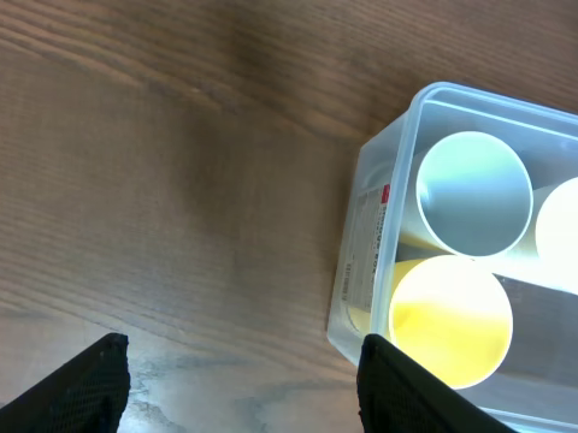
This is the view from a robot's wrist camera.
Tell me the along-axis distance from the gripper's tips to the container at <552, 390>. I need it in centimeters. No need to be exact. 16
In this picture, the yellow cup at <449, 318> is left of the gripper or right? right
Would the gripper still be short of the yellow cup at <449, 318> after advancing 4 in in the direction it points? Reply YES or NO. YES
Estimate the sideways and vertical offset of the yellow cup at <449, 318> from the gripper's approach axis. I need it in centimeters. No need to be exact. right 14 / down 9
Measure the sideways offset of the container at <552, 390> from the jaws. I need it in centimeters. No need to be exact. right 26
